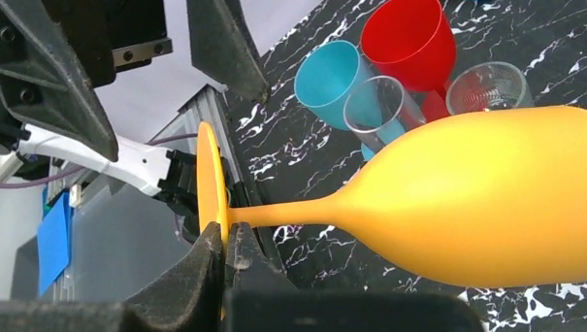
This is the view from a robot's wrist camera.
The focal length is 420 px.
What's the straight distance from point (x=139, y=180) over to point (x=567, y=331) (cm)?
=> 51.3
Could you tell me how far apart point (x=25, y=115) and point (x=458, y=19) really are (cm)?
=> 57.2
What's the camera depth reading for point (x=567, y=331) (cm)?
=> 39.5
